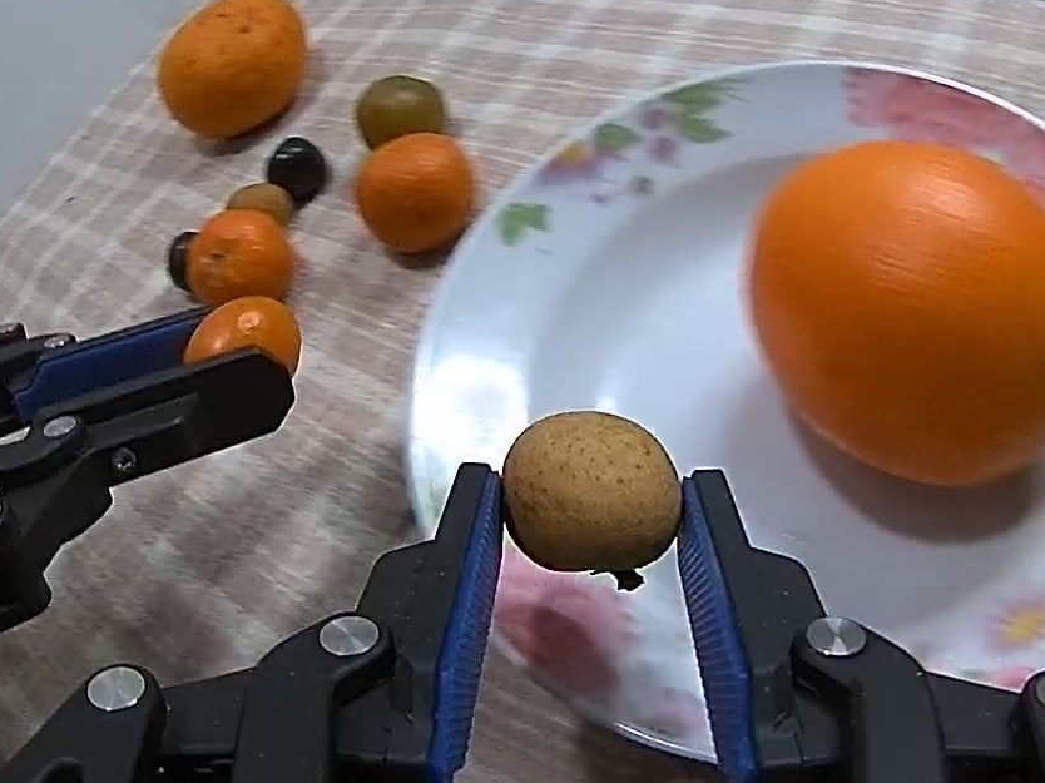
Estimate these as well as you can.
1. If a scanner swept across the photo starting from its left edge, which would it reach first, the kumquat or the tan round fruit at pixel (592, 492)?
the kumquat
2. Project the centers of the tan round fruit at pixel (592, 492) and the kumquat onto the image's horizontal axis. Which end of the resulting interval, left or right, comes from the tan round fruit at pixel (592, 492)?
right
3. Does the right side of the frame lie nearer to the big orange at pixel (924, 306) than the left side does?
yes
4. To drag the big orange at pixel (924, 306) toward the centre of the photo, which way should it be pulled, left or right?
left
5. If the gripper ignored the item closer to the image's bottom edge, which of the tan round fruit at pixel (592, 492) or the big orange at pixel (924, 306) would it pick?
the big orange
